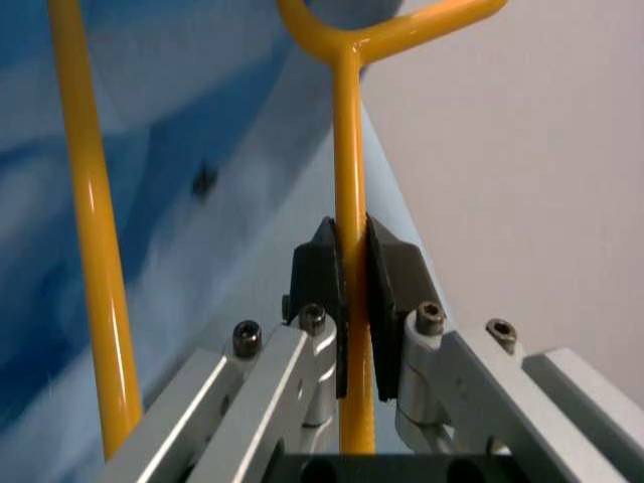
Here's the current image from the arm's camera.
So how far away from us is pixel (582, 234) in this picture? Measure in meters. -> In camera coordinates, pixel (582, 234) has a depth of 0.510m.
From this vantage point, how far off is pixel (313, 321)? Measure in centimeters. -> The estimated depth of pixel (313, 321) from the camera is 8.5cm.
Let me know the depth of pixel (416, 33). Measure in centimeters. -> The estimated depth of pixel (416, 33) from the camera is 13.4cm.
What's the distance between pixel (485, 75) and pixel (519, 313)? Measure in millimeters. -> Pixel (519, 313) lies at a distance from pixel (485, 75) of about 297mm.
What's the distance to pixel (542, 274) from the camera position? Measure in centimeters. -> Pixel (542, 274) has a depth from the camera of 52.5cm.
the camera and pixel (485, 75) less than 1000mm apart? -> Yes
